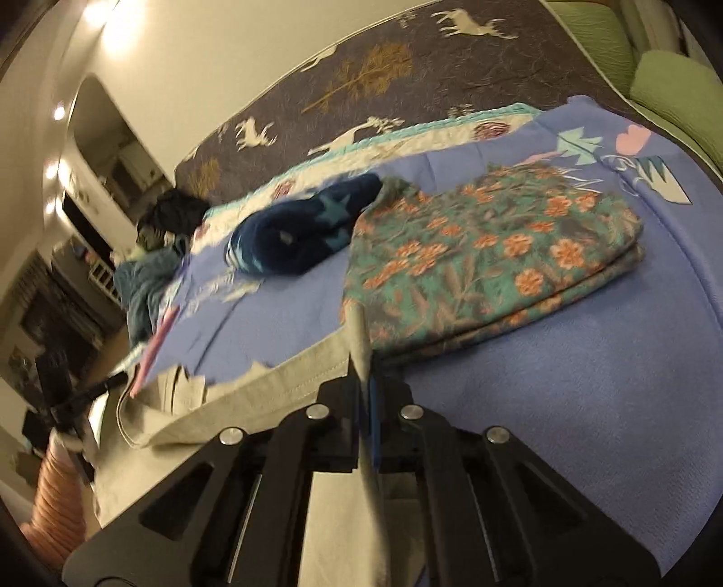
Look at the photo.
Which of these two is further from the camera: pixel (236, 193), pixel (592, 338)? Pixel (236, 193)
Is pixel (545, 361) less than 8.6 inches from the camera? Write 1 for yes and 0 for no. 1
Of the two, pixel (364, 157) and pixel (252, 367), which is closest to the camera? Pixel (252, 367)
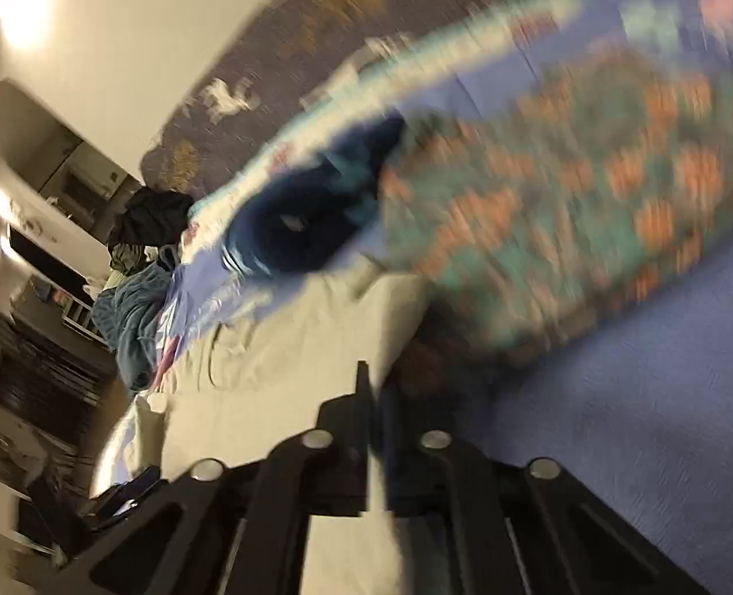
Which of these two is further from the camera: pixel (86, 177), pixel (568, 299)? Pixel (86, 177)
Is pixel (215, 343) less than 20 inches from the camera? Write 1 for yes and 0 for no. 1
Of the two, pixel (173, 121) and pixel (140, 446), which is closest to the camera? Pixel (140, 446)
